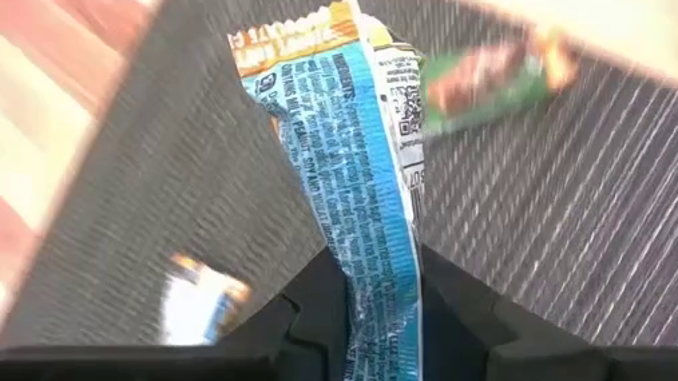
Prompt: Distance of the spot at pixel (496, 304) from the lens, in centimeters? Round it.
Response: roughly 7 cm

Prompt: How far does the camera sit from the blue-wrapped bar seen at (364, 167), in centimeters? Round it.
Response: roughly 8 cm

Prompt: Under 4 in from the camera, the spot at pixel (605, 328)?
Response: no

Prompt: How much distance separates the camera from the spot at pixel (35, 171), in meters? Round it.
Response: roughly 0.29 m

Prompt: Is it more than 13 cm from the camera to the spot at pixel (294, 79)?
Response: no

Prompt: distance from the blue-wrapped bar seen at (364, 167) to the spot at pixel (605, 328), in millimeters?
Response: roughly 182 mm

